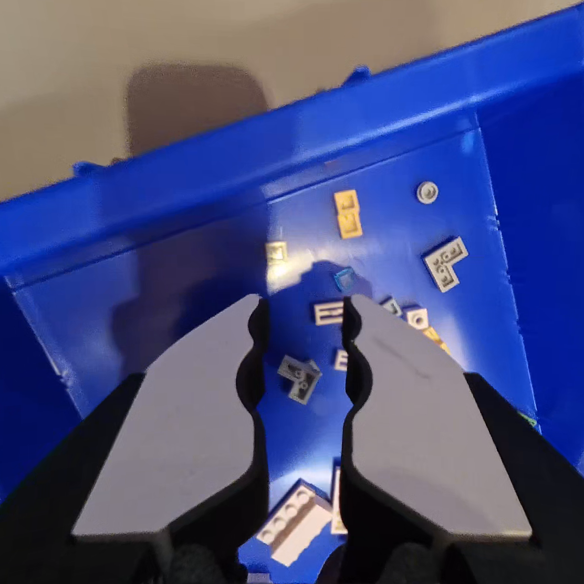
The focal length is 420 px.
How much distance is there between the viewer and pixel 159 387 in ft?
0.296

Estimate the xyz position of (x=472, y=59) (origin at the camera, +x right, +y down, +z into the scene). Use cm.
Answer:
(4.7, -5.9, 11.3)

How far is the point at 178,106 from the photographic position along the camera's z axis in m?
0.154

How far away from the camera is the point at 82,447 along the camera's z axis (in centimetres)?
7.6

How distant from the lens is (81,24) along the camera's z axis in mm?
148

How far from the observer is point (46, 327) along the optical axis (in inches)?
6.27

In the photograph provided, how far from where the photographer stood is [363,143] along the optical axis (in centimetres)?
11.5

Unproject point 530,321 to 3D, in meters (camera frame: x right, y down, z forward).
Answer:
(0.099, 0.013, 0.170)

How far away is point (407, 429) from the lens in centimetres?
7.7

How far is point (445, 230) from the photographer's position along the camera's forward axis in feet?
0.552

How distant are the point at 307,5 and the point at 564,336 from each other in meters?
0.150

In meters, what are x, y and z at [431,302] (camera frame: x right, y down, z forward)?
(0.058, 0.006, 0.172)

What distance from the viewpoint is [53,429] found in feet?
0.488
